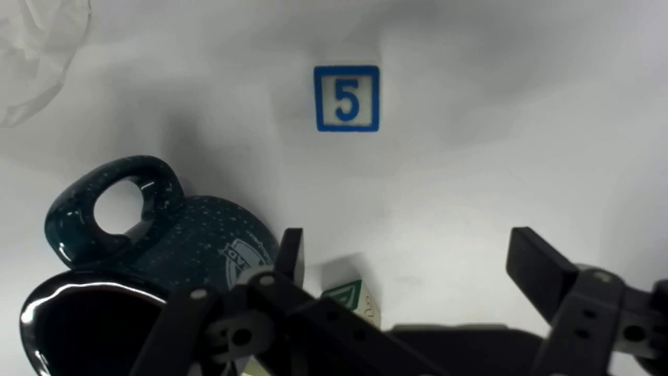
Which side edge of the frame is the mug closest to: right or left?
=> left
Counting the mug and the cream-and-blue cubic block @ 346,84, how many lie further left in the image than the cream-and-blue cubic block @ 346,84: none or one?
=> one
With scissors working down from the picture's top, which of the mug or the cream-and-blue cubic block @ 346,84 do they reach first?
=> the cream-and-blue cubic block
